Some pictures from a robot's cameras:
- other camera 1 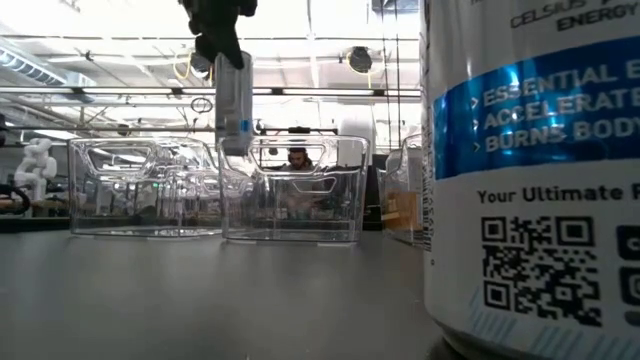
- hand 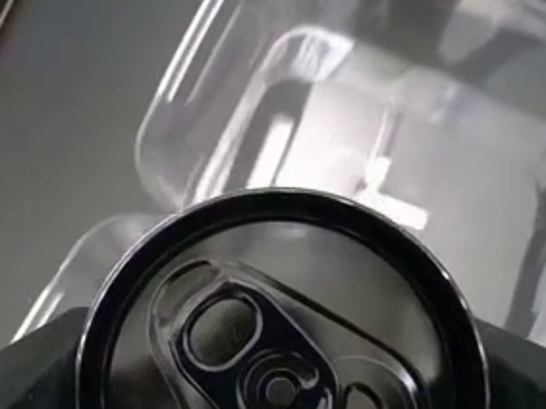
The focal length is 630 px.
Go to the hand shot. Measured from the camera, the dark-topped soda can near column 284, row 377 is 0.082m away.
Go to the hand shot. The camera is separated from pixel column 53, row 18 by 0.401m.
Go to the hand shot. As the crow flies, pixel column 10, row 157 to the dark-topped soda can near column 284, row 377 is 0.344m.
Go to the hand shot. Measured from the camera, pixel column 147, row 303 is 0.086m away.
